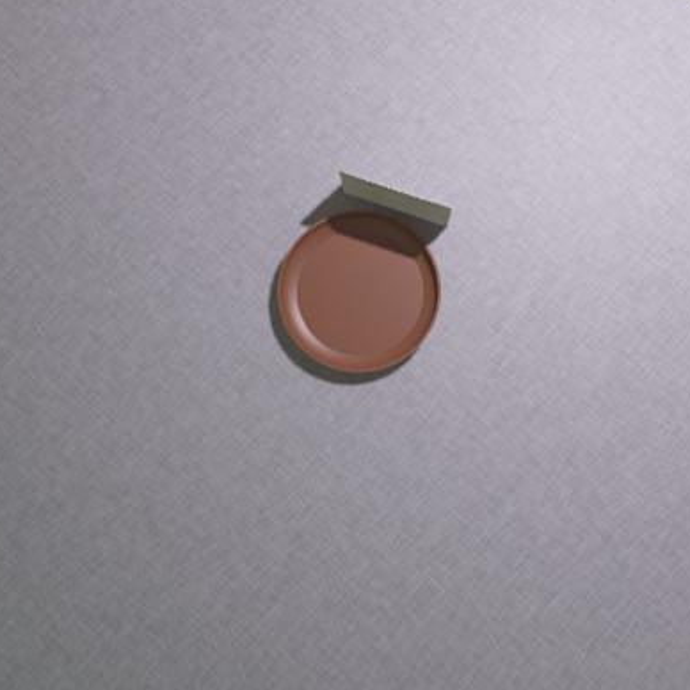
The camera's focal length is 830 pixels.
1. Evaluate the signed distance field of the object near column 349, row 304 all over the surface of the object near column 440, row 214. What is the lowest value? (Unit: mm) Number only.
11
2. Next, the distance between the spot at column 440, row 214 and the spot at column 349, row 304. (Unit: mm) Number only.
115
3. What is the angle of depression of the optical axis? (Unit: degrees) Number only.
83
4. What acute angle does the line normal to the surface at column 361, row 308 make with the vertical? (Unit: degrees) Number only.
0
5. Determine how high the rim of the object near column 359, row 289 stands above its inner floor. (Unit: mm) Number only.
12
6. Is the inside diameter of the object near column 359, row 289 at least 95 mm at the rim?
yep
